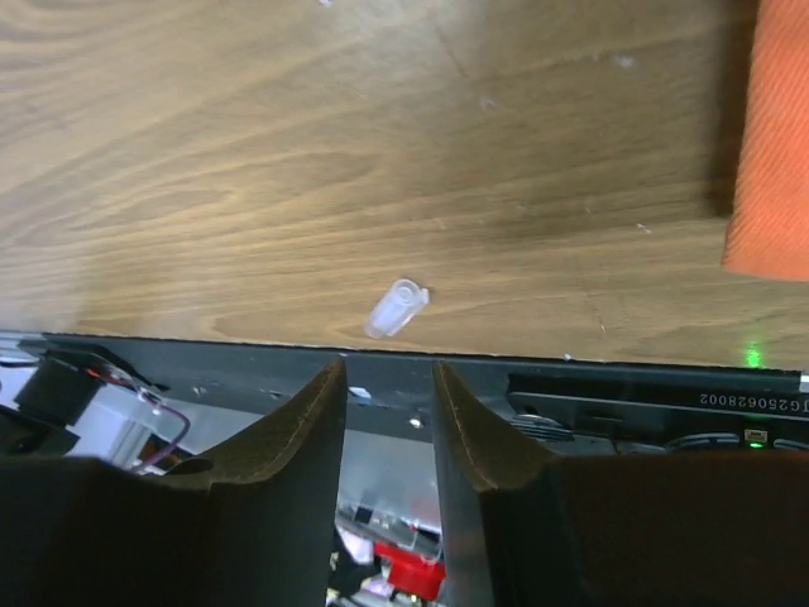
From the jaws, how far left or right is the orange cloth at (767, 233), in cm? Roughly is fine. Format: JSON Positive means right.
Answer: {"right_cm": 8}
